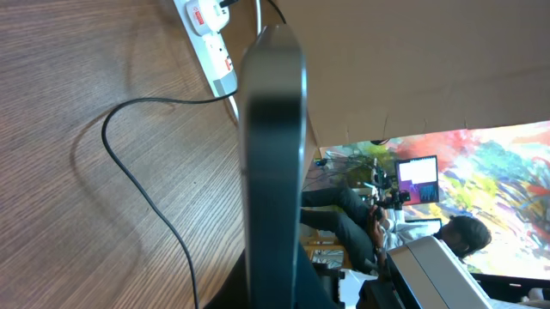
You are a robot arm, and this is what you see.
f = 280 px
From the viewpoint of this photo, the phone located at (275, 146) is 4.7 cm away.
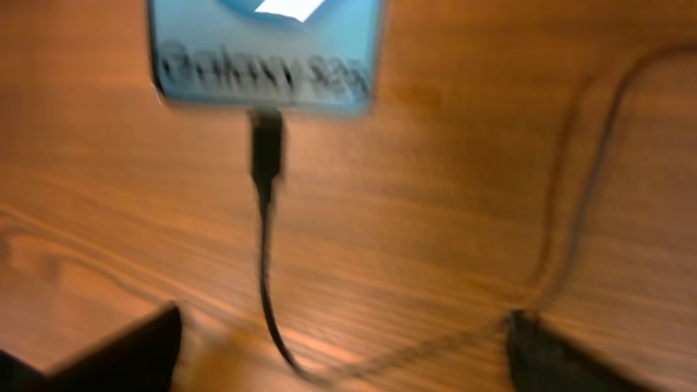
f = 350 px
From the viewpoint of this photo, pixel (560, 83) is 24.2 cm away.
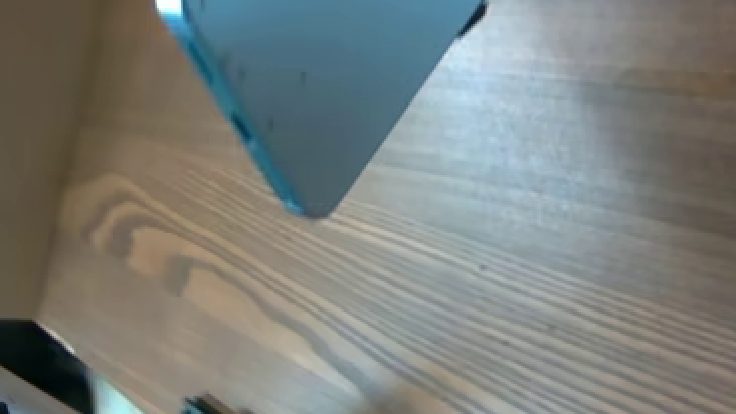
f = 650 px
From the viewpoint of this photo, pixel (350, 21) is 14.8 cm away.
